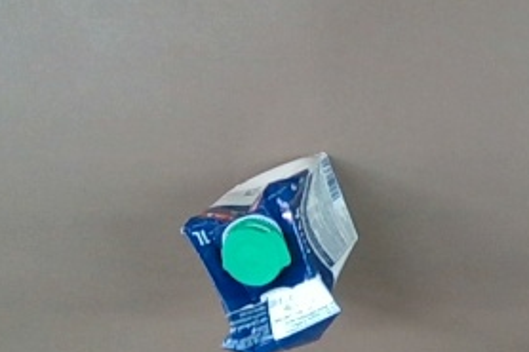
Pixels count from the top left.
Prompt: need width of the green cap at (254, 240)
Response: 34 mm.

